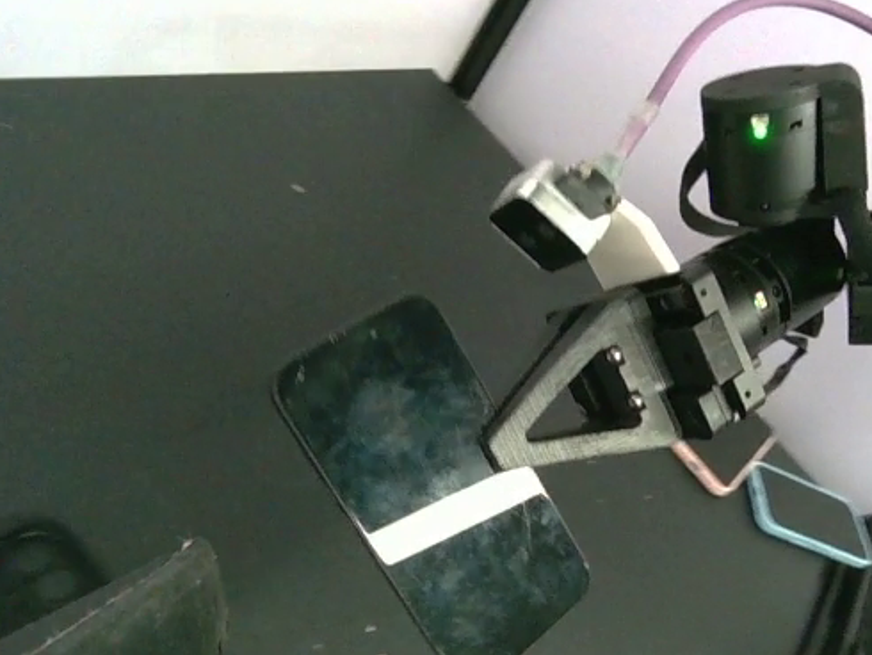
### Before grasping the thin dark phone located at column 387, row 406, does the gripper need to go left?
yep

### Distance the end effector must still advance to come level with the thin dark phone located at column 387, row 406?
0.15 m

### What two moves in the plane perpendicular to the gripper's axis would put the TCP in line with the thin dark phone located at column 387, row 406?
left by 0.06 m, down by 0.06 m

